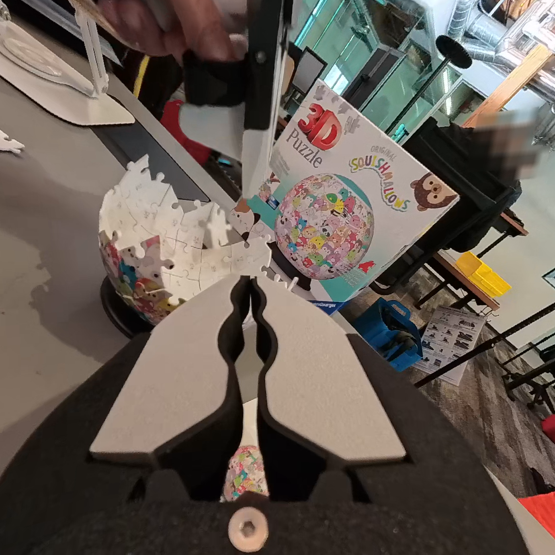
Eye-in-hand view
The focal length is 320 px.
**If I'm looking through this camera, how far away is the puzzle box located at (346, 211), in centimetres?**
Close to 37.3 centimetres.

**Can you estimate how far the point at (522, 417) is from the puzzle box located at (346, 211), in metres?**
Just about 3.902 metres.

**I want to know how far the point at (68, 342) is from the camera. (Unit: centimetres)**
Maybe 17.5 centimetres.

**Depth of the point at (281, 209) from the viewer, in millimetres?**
It's 409 millimetres away.

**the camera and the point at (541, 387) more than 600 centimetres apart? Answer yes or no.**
No

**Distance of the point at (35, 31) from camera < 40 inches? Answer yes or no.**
Yes

